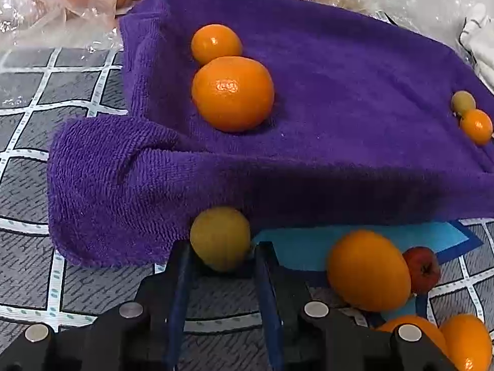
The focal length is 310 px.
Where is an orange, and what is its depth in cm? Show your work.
Location: (234, 92)
Endpoints: (191, 94), (274, 94)
Size in the image = 274 - 191 = 83 px
Actual size ≈ 4.2 cm
Depth = focal length · actual size / size in the image = 310 · 4.2 / 83 = 15.7 cm
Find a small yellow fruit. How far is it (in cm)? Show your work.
Location: (220, 232)
Endpoints: (199, 214), (244, 259)
Size in the image = √((244 - 199)² + (259 - 214)²) = 64 px
Actual size ≈ 2.3 cm
Depth = focal length · actual size / size in the image = 310 · 2.3 / 64 = 11.1 cm
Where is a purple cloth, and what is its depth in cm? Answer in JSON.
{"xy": [361, 140], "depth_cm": 18.4}
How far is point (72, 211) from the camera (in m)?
0.105
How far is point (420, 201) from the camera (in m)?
0.136
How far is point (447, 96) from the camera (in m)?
0.256
